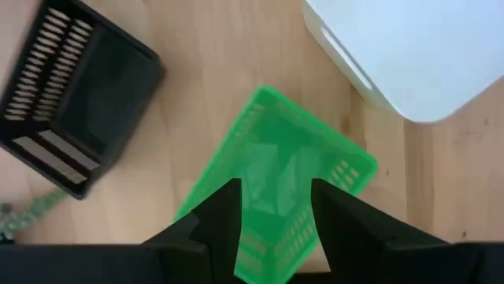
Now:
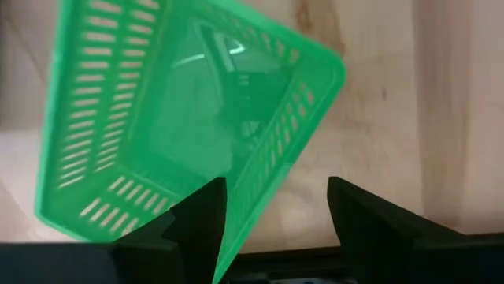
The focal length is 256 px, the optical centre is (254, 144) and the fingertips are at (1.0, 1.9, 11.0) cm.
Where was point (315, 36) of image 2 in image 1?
[351, 137]
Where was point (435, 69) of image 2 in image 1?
[416, 162]
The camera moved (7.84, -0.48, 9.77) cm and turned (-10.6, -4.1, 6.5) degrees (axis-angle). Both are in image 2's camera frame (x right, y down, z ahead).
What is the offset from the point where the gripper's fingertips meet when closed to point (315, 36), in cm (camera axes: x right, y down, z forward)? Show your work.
Match in image 1: (351, 137)
Lens distortion: small
Corrected for the turn = (351, 137) rotated by (10.6, 4.1, -6.5) degrees = (371, 75)
Disparity in x = 371 - 315 = 56 px
Pixels from centre = 371 - 254 = 117 px
Depth = (focal length * move right - pixels from centre * move ahead) / disparity = (256 * 7.84 - 117 * 9.77) / 56 = (2007.04 - 1143.09) / 56 = 863.95 / 56 = 15.4 cm
Right of the camera = (x - centre x) * depth / focal length = (315 - 254) * 15.4 / 256 = 3.7 cm
Down from the camera = (y - centre y) * depth / focal length = (36 - 144) * 15.4 / 256 = -6.5 cm
Offset = (right, down, depth) - fingertips = (3.7, -6.5, 15.4) - (1.0, 1.9, 11.0) = (2.7, -8.4, 4.4) cm
Between the fingers? no
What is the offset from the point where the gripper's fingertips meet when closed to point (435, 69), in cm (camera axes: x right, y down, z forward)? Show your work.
Match in image 1: (416, 162)
Lens distortion: small
Corrected for the turn = (416, 162) rotated by (10.6, 4.1, -6.5) degrees = (443, 93)
Disparity in y = 93 - 69 = 24 px
Pixels from centre = 93 - 144 = -51 px
Depth = (focal length * move down - pixels from centre * move ahead) / disparity = (256 * (-0.48) - (-51) * 9.77) / 24 = (-122.88 - (-498.27)) / 24 = 375.39 / 24 = 15.6 cm
Right of the camera: about 11.2 cm
Down from the camera: about -4.7 cm
Offset = (right, down, depth) - fingertips = (11.2, -4.7, 15.6) - (1.0, 1.9, 11.0) = (10.2, -6.6, 4.6) cm
Between the fingers? no
